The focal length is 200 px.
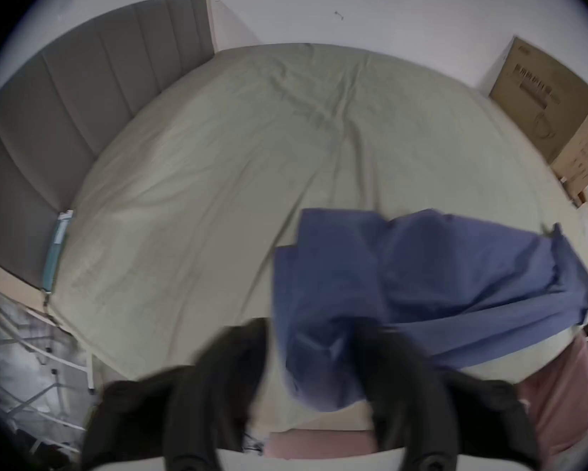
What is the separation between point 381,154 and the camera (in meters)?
0.24

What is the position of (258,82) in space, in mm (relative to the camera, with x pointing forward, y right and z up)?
(351, -83, 329)

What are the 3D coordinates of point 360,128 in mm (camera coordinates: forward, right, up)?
(262, 97, 159)

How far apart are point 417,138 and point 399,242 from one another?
0.21 metres

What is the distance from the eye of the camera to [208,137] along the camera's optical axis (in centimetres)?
26.0

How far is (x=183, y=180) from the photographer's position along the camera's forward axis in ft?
0.73

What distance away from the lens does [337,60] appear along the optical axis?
448 millimetres

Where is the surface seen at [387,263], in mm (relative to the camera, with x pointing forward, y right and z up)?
(172, 86, -26)

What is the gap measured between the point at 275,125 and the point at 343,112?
0.12 metres

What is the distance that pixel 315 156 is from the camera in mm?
231

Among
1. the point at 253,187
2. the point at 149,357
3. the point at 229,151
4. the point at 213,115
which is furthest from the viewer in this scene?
the point at 213,115

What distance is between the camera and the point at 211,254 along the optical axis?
0.581 ft

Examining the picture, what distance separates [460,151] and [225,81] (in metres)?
0.52

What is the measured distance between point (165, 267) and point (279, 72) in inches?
18.60

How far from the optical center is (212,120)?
283 millimetres

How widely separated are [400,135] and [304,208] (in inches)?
8.46

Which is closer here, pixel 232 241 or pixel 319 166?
pixel 232 241

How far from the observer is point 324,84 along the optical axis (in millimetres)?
339

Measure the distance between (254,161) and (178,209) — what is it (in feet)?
0.34

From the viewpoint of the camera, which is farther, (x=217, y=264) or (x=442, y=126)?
(x=442, y=126)

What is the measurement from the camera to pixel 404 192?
20.7 centimetres

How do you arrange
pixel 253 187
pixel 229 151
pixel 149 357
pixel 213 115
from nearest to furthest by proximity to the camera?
pixel 149 357 < pixel 253 187 < pixel 229 151 < pixel 213 115

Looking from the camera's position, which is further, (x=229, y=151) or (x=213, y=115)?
(x=213, y=115)
